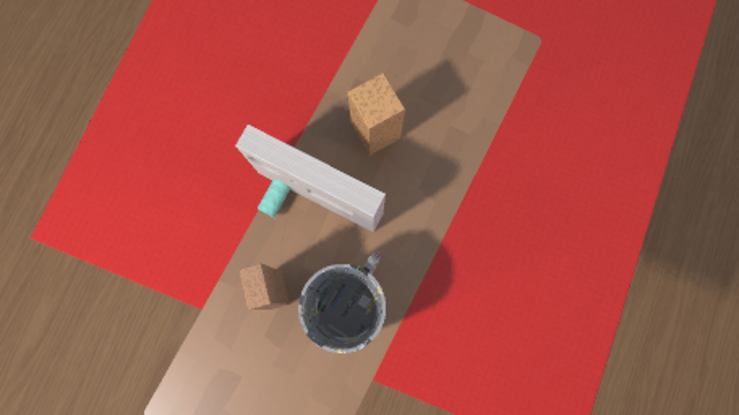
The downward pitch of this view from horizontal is 81°.
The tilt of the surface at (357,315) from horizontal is 0°.
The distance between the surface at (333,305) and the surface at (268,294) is 14.6 centimeters.
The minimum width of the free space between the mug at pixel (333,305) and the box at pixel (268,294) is 2.5 centimeters.
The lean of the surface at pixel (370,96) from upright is 90°.
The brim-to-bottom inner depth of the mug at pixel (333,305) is 10.9 centimeters.
